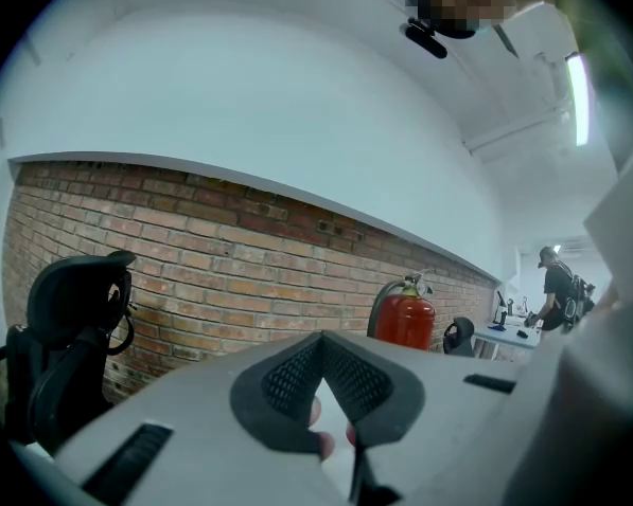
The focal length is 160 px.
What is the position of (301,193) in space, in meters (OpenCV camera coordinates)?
(-0.050, -0.200, 0.514)

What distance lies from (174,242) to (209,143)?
357mm

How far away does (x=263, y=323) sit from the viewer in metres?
0.56

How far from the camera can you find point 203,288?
1.618 feet

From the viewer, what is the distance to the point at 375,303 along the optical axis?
27.5 cm

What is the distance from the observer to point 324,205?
58.9cm

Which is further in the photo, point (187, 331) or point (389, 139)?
point (389, 139)

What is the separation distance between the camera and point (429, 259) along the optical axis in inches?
37.55

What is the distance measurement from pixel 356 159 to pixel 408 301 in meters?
0.55

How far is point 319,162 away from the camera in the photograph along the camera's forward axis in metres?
0.51

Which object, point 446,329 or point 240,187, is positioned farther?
point 446,329

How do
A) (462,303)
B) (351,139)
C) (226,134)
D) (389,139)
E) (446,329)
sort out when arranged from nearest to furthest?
(226,134)
(351,139)
(389,139)
(446,329)
(462,303)

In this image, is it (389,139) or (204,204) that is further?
(389,139)

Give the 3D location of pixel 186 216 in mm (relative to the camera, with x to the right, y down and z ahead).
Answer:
(-471, -131, 479)

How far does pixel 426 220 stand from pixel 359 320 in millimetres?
616

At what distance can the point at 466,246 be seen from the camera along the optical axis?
94.0 centimetres

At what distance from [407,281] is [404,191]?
0.54 metres

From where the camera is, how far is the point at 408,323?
0.894 feet

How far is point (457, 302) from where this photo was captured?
1130 millimetres

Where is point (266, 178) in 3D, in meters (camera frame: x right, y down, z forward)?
(-0.151, -0.226, 0.448)

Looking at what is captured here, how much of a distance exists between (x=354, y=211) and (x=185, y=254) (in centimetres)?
63.7

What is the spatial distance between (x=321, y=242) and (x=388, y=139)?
61.8cm

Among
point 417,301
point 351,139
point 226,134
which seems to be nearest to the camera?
point 417,301
